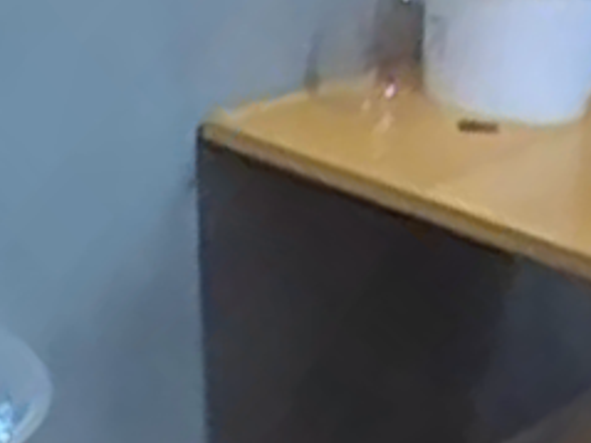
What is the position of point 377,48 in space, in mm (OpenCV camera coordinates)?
(60, -129, 1227)

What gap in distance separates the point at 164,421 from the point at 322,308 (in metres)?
0.407

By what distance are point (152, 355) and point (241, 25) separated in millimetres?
236

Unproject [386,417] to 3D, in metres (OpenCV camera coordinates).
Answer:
(0.090, 0.194, 1.620)

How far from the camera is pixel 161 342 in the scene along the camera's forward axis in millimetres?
1128

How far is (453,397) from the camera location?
1583 millimetres

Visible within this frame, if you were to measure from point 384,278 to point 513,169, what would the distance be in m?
0.364

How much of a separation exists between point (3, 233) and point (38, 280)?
4.5cm

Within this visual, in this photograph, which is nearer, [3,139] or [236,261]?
[3,139]

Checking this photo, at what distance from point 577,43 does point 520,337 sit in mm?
372

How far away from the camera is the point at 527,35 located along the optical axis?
1208 millimetres

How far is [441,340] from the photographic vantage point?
1531 mm

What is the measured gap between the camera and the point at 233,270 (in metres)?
1.541

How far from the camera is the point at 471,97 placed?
4.152 ft

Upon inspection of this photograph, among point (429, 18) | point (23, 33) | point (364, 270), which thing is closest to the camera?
point (23, 33)

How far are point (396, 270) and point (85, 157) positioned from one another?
526 millimetres

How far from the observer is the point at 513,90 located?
1251 millimetres

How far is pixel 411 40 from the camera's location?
1220 mm

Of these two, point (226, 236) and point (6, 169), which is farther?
point (226, 236)

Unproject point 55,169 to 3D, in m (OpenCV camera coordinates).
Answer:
(-0.150, -0.033, 1.005)

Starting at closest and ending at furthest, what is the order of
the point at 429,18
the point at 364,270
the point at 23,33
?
the point at 23,33, the point at 429,18, the point at 364,270

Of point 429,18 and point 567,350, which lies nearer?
point 429,18

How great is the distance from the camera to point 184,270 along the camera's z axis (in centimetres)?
113.0
